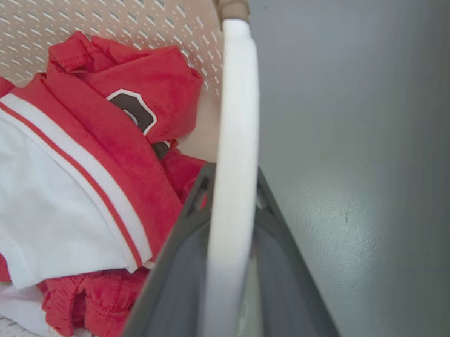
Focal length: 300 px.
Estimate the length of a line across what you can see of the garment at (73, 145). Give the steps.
True size ≈ 14.8 cm
Opposite edges: (52, 277), (90, 42)
Apparent size = √((90 - 52)² + (277 - 42)²) = 238 px
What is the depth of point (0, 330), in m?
0.16
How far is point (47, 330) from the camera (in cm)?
16.6
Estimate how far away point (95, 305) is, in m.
0.16
